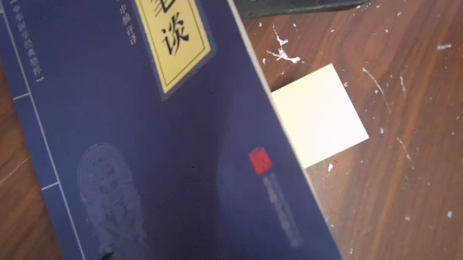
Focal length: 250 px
If you subtract the horizontal image position of the pale sticky note at (319, 115) from that of the blue book at (143, 115), measured from the left edge, is the result positive? -> No.
If the blue book at (143, 115) were put where the pale sticky note at (319, 115) is and the pale sticky note at (319, 115) where the blue book at (143, 115) is, would the pale sticky note at (319, 115) be moving toward the camera? -> Yes.
Suppose the image were accidentally flipped top-to-bottom. On which side of centre would the pale sticky note at (319, 115) then be, left or right? -> Right.
If an editor dragged the two together until they overlapped, respecting occlusion by depth, which of the blue book at (143, 115) or the pale sticky note at (319, 115) would stay fully visible? -> The blue book.
